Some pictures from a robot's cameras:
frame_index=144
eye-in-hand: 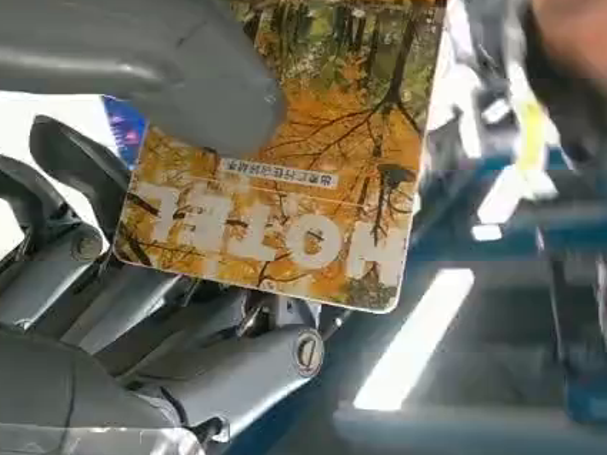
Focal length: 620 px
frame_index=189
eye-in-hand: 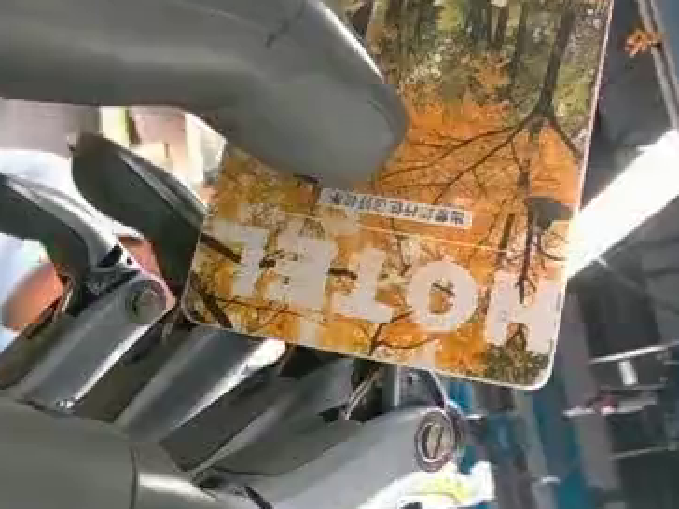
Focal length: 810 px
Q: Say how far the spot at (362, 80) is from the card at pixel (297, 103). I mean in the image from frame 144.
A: 1.3cm
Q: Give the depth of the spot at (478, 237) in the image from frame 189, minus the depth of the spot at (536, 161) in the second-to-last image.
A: -170.0cm
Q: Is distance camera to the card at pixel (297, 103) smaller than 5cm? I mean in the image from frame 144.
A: Nope
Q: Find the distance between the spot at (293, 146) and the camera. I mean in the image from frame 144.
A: 12.1cm
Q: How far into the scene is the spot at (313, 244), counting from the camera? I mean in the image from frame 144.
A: 11.9cm
